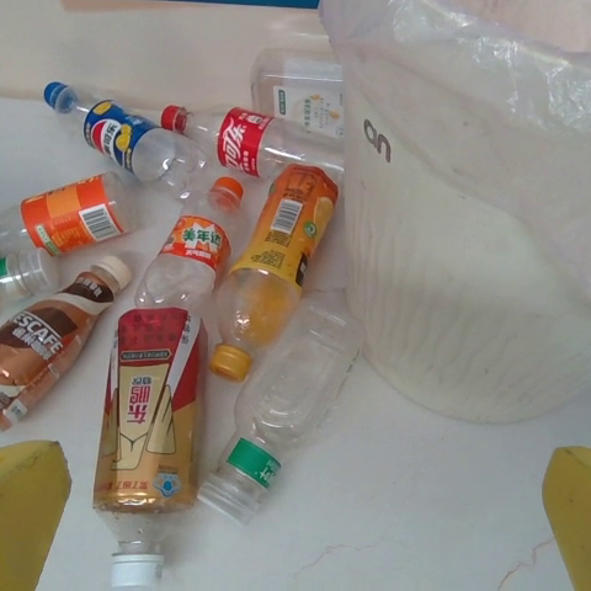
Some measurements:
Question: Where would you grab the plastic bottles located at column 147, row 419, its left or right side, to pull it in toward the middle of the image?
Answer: Right.

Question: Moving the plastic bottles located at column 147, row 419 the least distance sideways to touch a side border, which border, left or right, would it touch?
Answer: Left.

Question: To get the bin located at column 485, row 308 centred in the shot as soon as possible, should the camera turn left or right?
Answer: Right.

